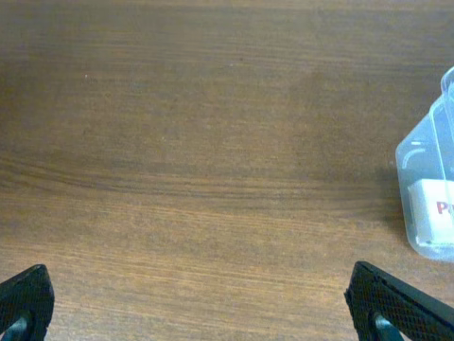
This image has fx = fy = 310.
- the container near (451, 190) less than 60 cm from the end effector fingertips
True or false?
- True
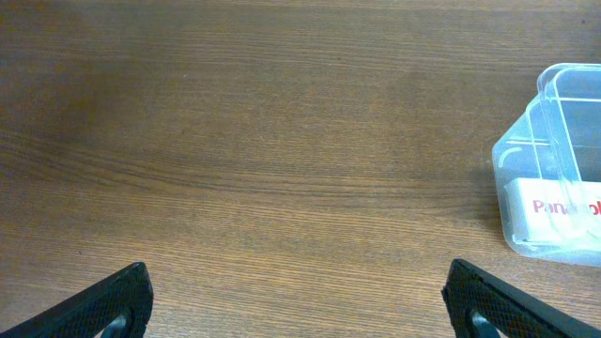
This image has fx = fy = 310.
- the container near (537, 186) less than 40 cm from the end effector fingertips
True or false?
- True
